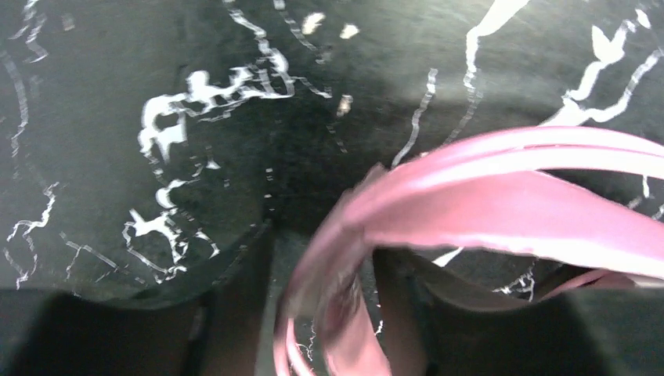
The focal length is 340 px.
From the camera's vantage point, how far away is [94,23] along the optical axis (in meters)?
0.106

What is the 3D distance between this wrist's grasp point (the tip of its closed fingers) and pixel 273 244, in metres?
0.022

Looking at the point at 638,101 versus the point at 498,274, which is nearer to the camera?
the point at 638,101

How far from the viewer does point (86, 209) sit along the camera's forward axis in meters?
0.147

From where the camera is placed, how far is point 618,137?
0.120m

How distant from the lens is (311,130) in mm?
125

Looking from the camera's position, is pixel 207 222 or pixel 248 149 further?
pixel 207 222

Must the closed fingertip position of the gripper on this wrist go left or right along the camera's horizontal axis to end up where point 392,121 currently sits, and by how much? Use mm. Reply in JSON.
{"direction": "right", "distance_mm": 26}

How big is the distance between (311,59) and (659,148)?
0.130 m

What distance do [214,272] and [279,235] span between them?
61mm

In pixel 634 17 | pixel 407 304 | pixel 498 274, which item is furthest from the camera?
pixel 498 274

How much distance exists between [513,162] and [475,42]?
0.040 m

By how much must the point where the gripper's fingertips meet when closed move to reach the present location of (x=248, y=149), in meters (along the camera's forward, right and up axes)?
(-0.020, -0.027, 0.034)

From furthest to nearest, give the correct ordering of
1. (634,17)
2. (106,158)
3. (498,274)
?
(498,274), (106,158), (634,17)

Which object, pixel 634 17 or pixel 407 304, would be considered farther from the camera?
pixel 634 17

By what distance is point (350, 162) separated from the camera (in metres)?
0.132

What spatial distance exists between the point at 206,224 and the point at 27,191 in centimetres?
7.6

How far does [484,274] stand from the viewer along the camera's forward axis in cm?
16.4

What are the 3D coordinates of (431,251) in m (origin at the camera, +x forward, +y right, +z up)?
(0.156, 0.049, -0.028)

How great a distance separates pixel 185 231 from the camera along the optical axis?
0.153 metres

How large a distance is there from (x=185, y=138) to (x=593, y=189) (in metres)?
0.163

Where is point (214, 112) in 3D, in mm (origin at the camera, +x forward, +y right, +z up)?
(122, -40, 28)

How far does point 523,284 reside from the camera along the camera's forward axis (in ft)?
0.550

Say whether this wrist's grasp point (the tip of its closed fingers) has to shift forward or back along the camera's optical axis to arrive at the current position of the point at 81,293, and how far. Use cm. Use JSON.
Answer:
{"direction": "forward", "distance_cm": 2.9}

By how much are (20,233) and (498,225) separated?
200 mm

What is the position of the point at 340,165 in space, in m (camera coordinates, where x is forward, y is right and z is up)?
(0.133, 0.006, 0.010)

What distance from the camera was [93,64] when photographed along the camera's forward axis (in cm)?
11.3
